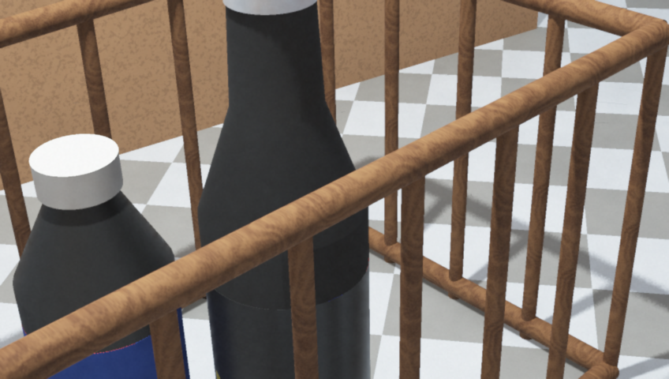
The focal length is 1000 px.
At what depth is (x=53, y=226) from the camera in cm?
34.4

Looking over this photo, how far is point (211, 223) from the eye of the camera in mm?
335

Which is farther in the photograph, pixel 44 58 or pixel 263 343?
pixel 44 58

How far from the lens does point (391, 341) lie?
0.500 meters

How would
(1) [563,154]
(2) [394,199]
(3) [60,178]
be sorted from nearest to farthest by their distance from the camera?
1. (3) [60,178]
2. (2) [394,199]
3. (1) [563,154]

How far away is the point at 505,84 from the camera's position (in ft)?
2.473

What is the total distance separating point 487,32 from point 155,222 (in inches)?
13.83

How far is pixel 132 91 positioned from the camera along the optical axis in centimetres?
65.9

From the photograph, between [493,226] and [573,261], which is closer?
[493,226]

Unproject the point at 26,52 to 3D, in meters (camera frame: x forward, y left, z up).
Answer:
(0.608, 0.187, 0.083)

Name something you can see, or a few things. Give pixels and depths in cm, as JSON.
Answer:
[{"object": "bottle", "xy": [87, 251], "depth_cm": 34.3}]

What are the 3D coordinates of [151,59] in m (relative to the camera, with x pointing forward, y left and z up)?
(0.657, 0.120, 0.085)

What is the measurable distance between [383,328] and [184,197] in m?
0.178

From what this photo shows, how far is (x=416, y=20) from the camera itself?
0.769 m

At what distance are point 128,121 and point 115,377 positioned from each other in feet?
1.093

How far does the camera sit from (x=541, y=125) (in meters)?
0.438

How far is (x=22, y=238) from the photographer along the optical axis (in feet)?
1.436

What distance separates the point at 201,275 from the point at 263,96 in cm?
8.2
